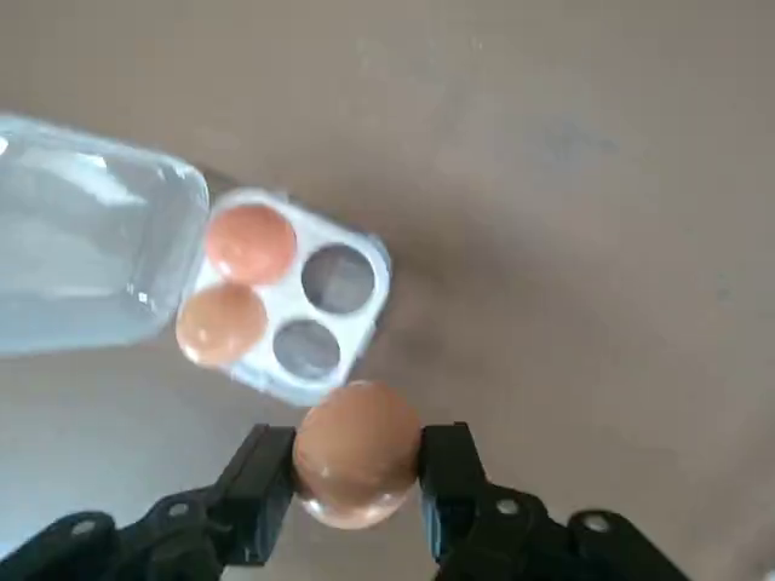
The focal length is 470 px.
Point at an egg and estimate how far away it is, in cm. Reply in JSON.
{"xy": [356, 450], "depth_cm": 11.8}
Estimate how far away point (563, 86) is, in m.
0.244
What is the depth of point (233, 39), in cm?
25.3
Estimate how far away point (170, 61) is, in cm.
25.9
